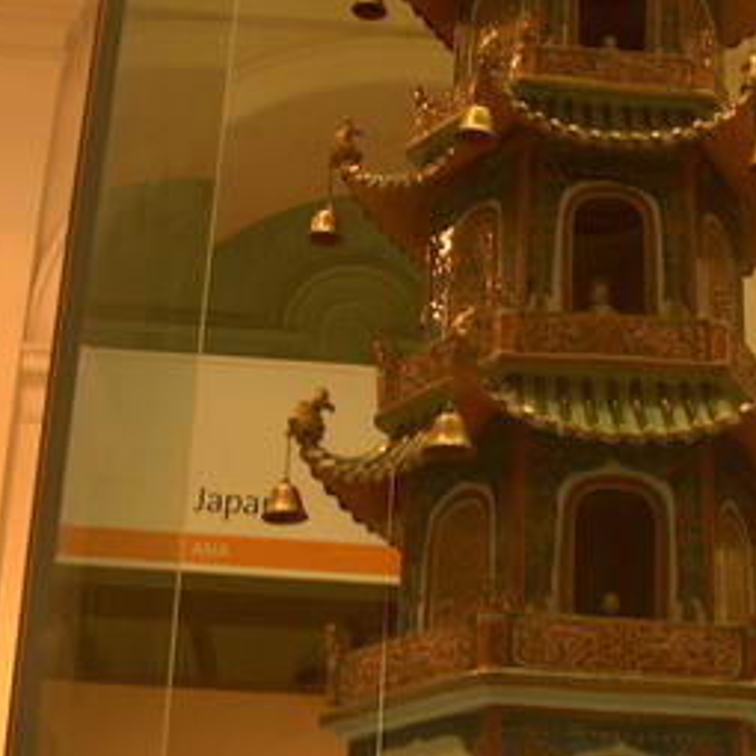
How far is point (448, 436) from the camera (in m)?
1.571
